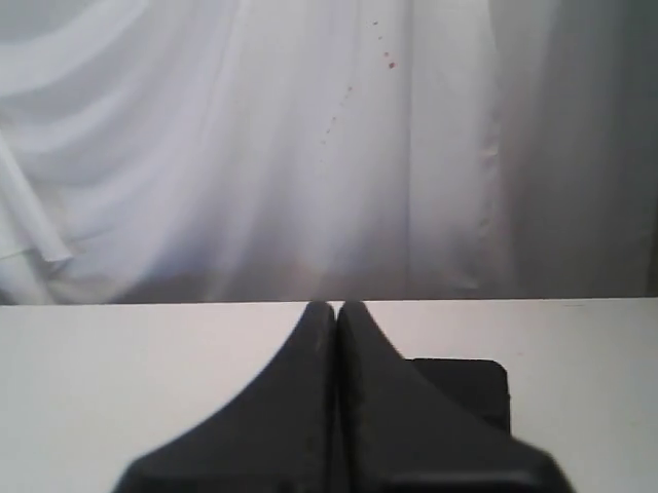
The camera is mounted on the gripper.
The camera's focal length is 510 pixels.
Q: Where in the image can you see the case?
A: x=469, y=386
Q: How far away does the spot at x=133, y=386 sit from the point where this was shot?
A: 72.1 cm.
